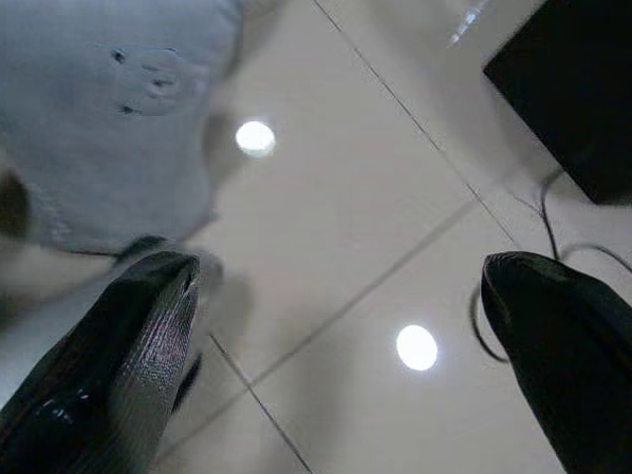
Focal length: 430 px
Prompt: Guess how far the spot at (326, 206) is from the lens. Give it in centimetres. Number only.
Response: 75.9

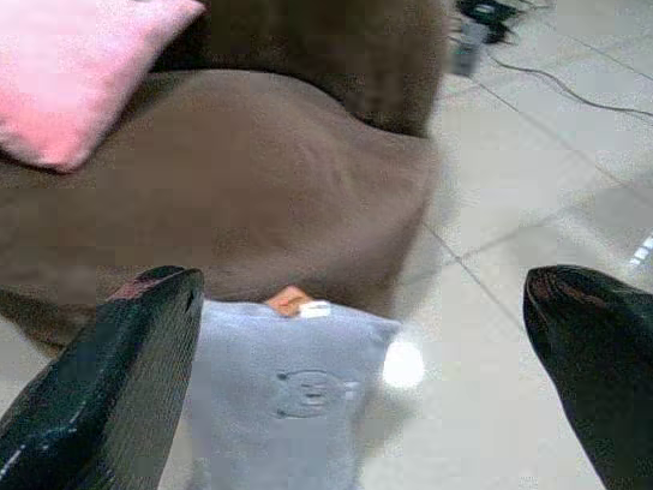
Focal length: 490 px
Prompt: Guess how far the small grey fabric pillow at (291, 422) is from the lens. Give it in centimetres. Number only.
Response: 54.5

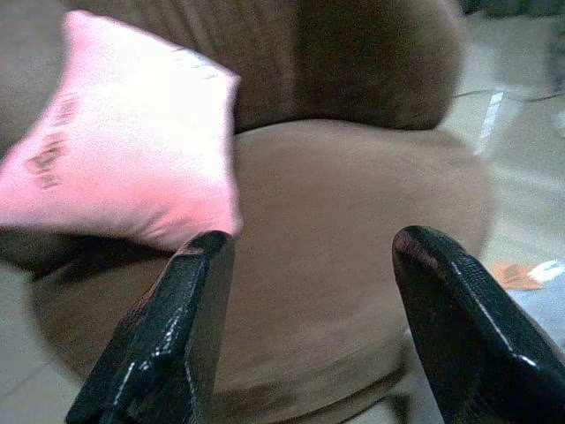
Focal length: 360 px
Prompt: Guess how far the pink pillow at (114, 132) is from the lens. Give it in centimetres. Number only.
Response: 42.5

